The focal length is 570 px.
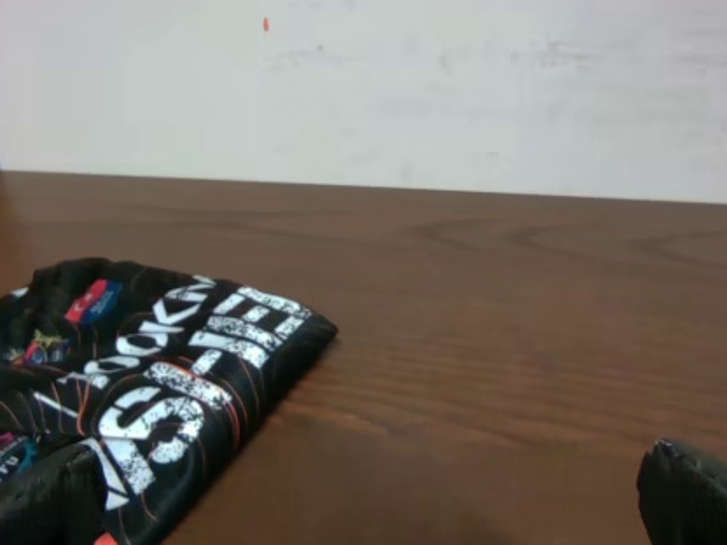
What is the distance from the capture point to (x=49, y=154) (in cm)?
67.3

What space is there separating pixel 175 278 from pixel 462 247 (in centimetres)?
24.7

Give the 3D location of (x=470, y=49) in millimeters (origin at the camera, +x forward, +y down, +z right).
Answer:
(538, -212, 102)

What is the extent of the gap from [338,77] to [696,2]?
33.1 centimetres

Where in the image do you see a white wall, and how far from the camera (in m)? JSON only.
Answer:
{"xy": [511, 62], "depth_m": 0.537}

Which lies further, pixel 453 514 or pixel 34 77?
pixel 34 77

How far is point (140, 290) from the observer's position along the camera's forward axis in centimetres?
39.3

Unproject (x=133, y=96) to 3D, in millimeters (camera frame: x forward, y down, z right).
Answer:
(619, -191, -250)

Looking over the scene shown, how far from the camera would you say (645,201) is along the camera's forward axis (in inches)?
22.96

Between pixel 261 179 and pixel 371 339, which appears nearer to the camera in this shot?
pixel 371 339

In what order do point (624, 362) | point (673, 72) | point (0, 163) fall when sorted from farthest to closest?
point (0, 163) → point (673, 72) → point (624, 362)

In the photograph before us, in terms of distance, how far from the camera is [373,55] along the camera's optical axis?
0.555 metres

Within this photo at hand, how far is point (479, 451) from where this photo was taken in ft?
1.020

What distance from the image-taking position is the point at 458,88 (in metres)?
0.558

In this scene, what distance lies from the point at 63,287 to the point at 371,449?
25.9 centimetres

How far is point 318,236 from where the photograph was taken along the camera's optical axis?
20.88 inches

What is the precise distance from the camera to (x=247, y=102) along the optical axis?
600 mm
